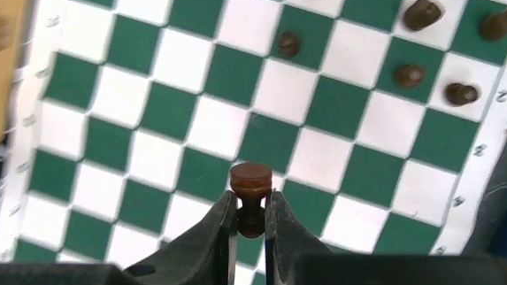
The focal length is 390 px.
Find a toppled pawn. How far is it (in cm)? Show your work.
Location: (250, 175)
Endpoints: (251, 162), (251, 237)
Size in the image = 237 − 162 = 75 px
True size ≈ 2.8 cm
Distance = focal length × true size / size in the image = 390 × 2.8 / 75 = 14.6 cm
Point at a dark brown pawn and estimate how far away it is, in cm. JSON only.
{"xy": [501, 23], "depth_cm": 21.6}
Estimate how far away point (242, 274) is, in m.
0.28
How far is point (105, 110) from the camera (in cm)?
27.4
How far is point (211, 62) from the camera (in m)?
0.26
